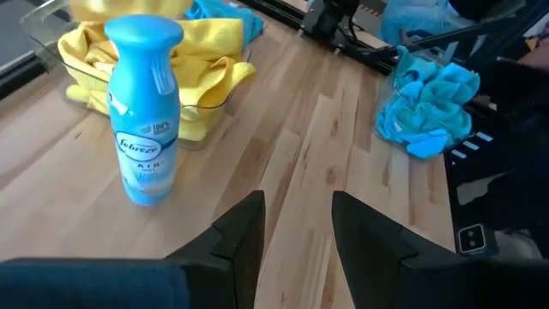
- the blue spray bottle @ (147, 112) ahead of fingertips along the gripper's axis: 4.7 in
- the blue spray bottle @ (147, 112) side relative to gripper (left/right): left
